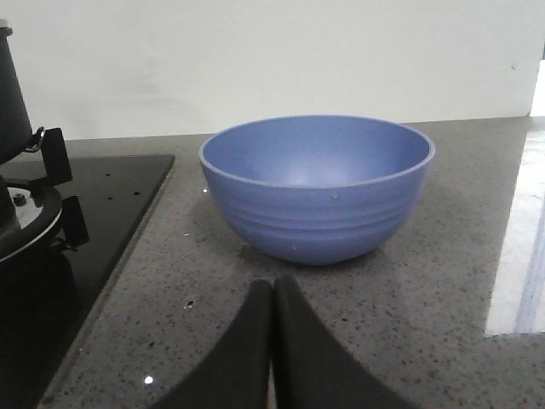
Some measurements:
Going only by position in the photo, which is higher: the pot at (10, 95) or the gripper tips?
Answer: the pot at (10, 95)
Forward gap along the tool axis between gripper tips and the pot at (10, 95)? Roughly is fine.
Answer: about 20 centimeters
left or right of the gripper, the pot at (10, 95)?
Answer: left
